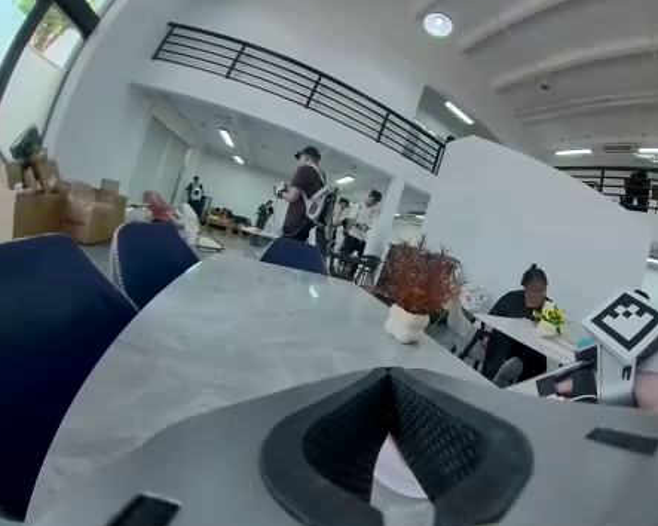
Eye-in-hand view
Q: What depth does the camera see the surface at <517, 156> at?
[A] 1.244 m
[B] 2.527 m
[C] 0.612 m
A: B
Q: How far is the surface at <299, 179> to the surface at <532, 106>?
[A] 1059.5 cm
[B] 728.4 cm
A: B
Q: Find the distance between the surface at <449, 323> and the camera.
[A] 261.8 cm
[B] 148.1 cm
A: B
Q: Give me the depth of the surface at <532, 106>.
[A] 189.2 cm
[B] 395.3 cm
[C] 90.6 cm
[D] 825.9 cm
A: B
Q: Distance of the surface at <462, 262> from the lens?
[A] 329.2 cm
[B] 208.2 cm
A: A
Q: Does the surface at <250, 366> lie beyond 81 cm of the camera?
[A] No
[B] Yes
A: A
